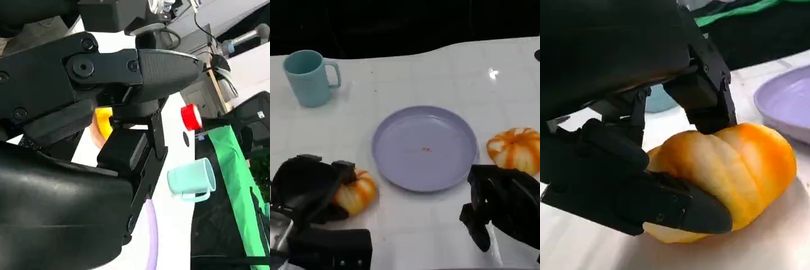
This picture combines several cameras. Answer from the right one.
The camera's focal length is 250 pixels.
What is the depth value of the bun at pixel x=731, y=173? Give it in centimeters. 11.5 cm
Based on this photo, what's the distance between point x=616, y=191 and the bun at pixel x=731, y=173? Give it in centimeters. 5.4 cm
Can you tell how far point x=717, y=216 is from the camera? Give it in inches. 4.1 in
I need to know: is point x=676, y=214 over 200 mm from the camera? no
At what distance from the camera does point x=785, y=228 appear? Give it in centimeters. 13.1 cm
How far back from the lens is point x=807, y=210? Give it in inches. 5.4 in
